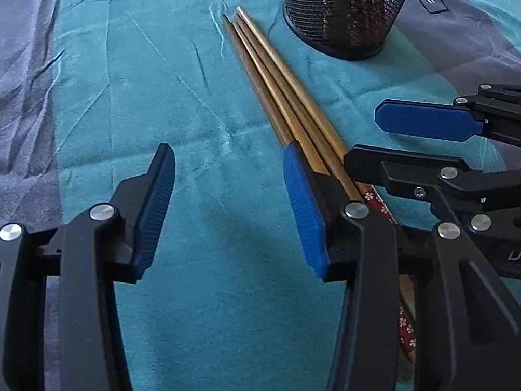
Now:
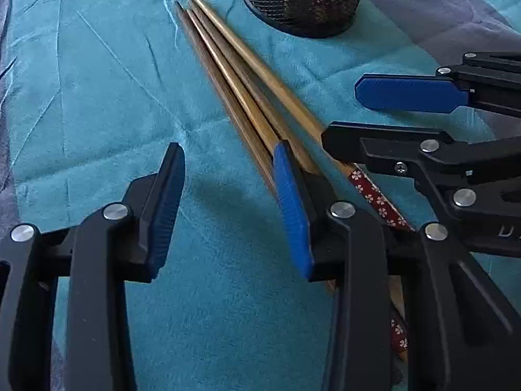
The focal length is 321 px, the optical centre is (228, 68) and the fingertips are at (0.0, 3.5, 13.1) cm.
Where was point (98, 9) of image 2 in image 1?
[147, 13]
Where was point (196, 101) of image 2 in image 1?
[240, 107]
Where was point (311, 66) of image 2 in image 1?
[344, 85]
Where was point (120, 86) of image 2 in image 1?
[168, 87]
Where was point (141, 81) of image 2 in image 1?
[189, 85]
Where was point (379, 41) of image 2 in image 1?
[406, 67]
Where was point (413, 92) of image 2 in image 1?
[431, 118]
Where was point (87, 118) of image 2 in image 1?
[136, 113]
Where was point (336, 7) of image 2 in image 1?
[369, 32]
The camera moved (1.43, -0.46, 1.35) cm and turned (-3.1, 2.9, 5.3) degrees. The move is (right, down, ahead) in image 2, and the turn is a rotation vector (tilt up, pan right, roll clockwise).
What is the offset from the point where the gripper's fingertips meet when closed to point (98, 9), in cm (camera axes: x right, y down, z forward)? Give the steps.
In image 1: (147, 13)
Lens distortion: too large to triangulate
Estimated depth ≈ 18.8 cm
Right of the camera ≈ -8.2 cm
Down from the camera ≈ -3.7 cm
From the fingertips = (right, down, depth) − fingertips = (-8.2, -3.7, 18.8) − (0.0, 3.5, 13.1) = (-8.2, -7.2, 5.7) cm
If I closed now, would that point be between the fingertips? no
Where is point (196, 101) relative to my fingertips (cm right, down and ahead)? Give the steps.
In image 1: (240, 107)
Lens distortion: small
Without the rotation = (240, 107) rotated by (3.1, -2.9, -5.3) degrees = (226, 89)
Parallax in x = 226 − 196 = 30 px
Pixels from centre = 226 − 228 = -2 px
Depth = (focal length × move right − pixels from centre × move ahead) / parallax = (321 × 1.43 − (-2) × 1.35) / 30 = (459.03 − (-2.7)) / 30 = 461.73 / 30 = 15.4 cm
Right of the camera = (x − centre x) × depth / focal length = (196 − 228) × 15.4 / 321 = -1.5 cm
Down from the camera = (y − centre y) × depth / focal length = (101 − 68) × 15.4 / 321 = 1.6 cm
From the fingertips = (right, down, depth) − fingertips = (-1.5, 1.6, 15.4) − (0.0, 3.5, 13.1) = (-1.5, -1.9, 2.3) cm
If I closed now, would that point be between the fingertips? no
